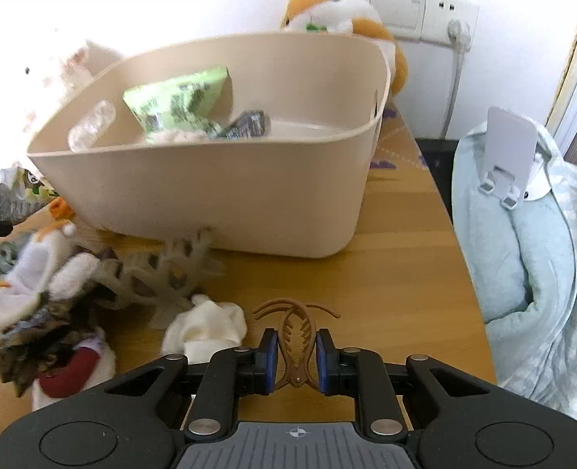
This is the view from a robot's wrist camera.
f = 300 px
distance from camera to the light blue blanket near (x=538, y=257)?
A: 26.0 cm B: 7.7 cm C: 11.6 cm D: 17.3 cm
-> A
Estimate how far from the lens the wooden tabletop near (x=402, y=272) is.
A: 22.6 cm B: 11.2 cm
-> A
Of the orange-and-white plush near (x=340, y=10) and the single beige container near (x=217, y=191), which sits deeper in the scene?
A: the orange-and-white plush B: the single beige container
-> A
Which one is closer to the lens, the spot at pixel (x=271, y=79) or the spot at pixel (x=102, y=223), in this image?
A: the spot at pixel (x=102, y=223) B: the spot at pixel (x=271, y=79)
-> A
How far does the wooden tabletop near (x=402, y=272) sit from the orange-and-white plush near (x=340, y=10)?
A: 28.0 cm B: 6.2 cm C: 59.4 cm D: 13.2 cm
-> A
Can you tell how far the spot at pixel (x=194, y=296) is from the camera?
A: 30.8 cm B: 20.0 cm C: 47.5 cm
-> B
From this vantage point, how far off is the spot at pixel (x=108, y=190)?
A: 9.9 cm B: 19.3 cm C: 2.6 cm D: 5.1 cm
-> B
